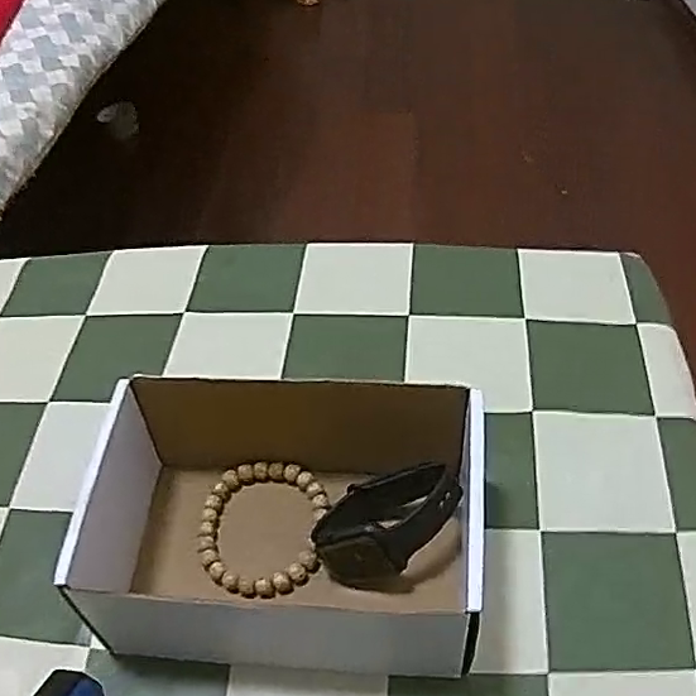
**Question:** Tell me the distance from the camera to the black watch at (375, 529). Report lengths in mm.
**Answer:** 360

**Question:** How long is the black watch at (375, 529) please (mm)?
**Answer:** 78

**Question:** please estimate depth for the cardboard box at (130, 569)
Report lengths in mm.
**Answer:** 384

